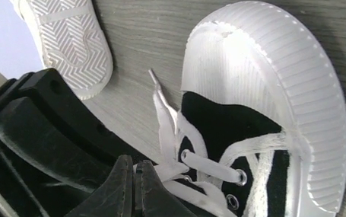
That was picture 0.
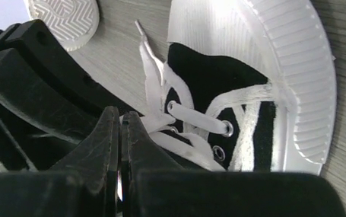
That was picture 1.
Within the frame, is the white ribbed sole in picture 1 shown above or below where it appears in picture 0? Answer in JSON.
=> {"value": "above"}
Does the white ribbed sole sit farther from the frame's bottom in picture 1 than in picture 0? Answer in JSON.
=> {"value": "yes"}
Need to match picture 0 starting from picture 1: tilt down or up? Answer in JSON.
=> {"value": "up"}
